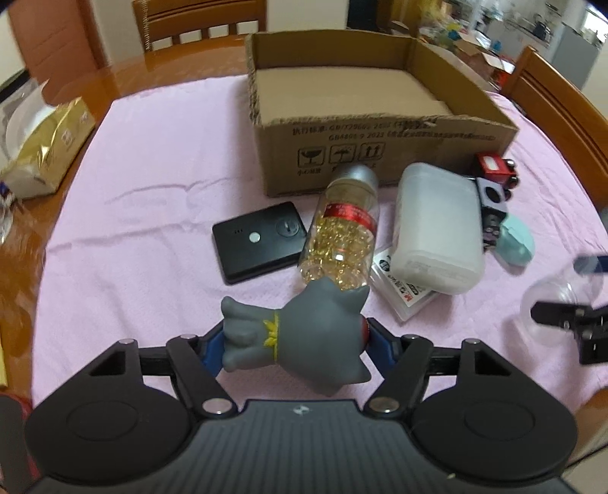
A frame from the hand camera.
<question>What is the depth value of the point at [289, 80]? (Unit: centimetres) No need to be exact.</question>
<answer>around 31 centimetres</answer>
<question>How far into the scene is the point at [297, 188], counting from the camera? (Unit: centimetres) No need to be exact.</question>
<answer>around 23 centimetres</answer>
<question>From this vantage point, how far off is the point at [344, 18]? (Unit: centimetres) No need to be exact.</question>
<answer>around 147 centimetres</answer>
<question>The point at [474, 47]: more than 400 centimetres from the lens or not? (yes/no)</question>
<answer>no</answer>
